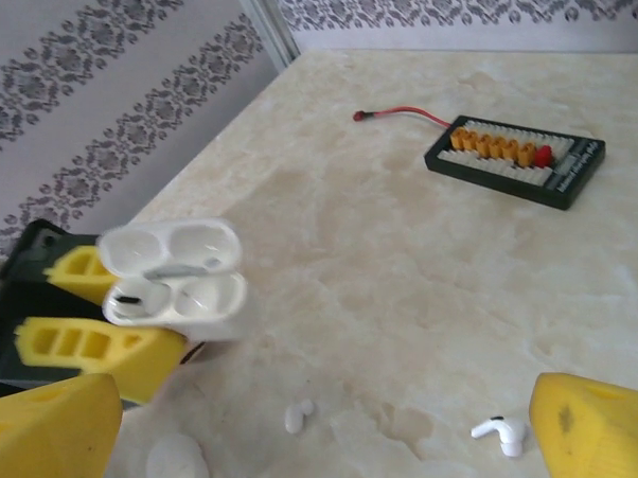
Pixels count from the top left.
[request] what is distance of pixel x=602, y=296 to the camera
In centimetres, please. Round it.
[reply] Approx. 28 cm
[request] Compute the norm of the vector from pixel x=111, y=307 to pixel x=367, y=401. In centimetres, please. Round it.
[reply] Approx. 21 cm
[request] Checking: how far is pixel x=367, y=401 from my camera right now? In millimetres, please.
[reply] Approx. 311 mm
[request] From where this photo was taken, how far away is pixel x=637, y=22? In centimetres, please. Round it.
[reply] Approx. 39 cm
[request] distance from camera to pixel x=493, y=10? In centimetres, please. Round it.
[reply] Approx. 47 cm
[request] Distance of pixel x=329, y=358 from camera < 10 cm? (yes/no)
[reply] No
